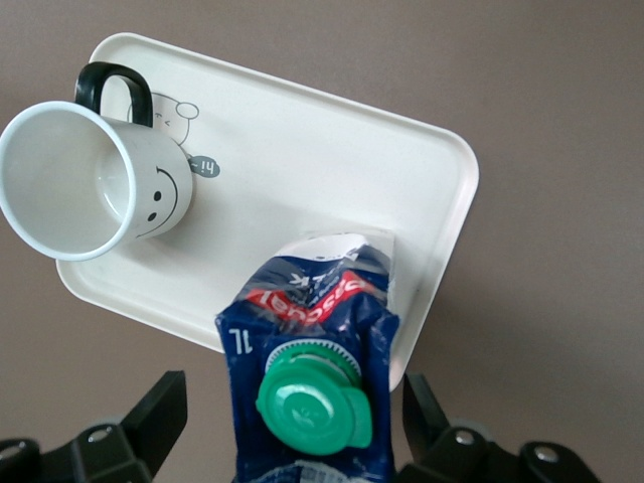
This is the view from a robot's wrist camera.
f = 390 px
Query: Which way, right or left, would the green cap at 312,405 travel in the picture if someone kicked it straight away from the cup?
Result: right
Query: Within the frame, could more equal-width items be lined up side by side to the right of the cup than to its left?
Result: yes
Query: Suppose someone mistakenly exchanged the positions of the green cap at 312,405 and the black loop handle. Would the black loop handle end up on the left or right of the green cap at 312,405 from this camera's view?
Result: right
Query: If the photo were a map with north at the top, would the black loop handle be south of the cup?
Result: no
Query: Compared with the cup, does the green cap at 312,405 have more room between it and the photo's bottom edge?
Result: no
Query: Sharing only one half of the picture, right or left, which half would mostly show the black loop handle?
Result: left
